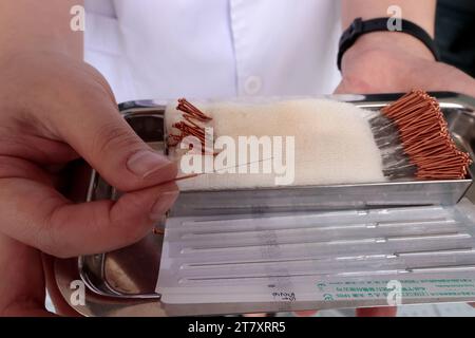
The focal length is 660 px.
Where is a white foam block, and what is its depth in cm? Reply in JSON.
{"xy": [311, 133], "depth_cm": 33.1}
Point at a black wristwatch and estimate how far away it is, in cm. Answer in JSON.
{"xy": [382, 26], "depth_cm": 43.3}
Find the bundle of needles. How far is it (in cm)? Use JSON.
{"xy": [417, 141], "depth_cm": 33.5}
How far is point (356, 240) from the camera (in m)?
0.310
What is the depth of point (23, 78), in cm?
29.4
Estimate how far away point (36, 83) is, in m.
0.290
